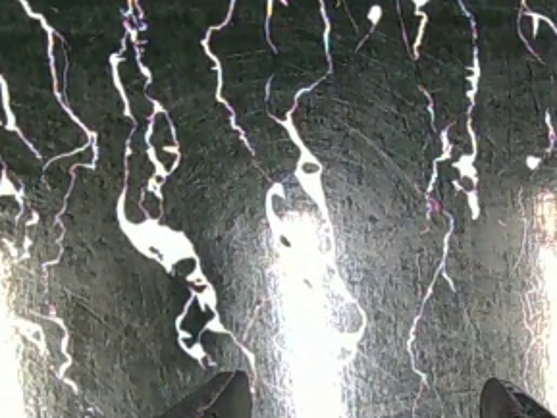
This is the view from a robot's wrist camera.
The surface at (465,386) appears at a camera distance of 309 mm.
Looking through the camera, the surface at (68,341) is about 282 mm away.
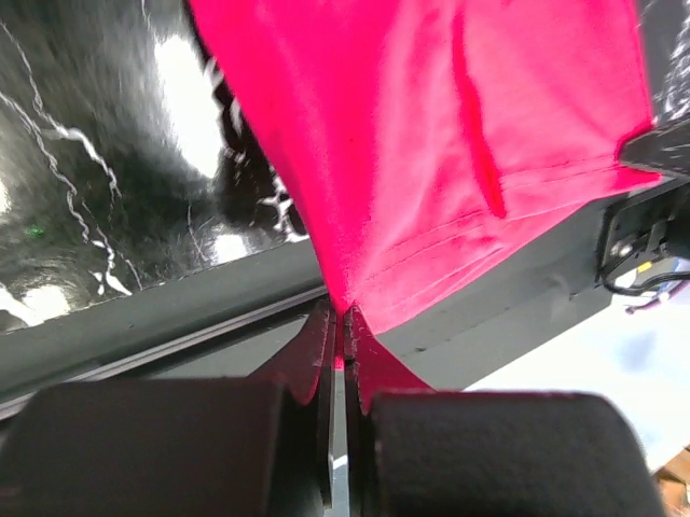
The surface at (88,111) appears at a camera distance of 147 mm.
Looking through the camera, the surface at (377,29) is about 175 mm away.
